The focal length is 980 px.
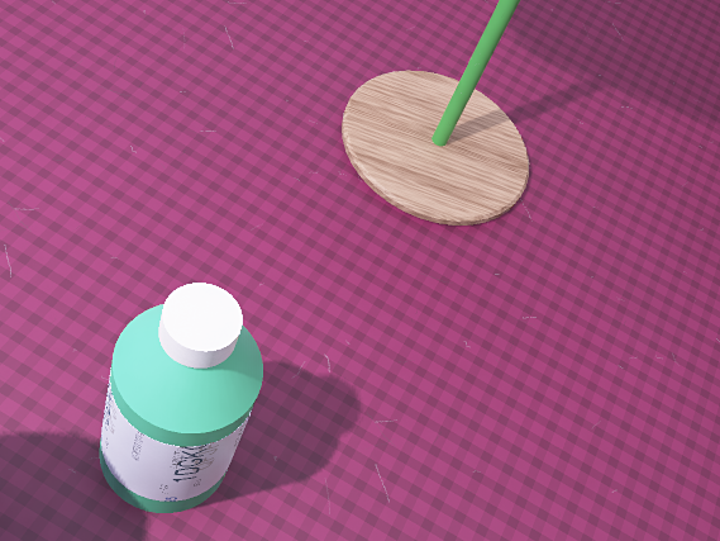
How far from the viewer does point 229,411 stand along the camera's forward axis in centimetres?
38.6

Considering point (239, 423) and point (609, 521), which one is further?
point (609, 521)

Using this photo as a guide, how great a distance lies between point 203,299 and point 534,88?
0.394 meters

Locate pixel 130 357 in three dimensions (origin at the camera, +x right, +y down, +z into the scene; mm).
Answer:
(-89, 34, 383)

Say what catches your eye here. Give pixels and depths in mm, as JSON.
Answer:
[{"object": "bottle", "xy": [179, 399], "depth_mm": 376}]

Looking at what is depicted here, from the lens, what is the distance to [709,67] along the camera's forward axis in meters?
0.765

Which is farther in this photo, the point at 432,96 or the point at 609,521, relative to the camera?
the point at 432,96

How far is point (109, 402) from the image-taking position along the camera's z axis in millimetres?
404

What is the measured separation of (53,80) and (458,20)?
11.54 inches

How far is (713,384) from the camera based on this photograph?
583 millimetres

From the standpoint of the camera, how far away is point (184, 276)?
52.4 cm

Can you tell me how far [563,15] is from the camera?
75.0 centimetres

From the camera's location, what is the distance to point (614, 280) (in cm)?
60.8

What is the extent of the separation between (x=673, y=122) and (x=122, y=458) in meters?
0.483

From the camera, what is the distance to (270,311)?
0.526m

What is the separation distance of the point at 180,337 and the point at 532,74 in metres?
0.422

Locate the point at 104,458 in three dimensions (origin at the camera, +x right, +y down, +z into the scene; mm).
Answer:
(-115, 84, 440)
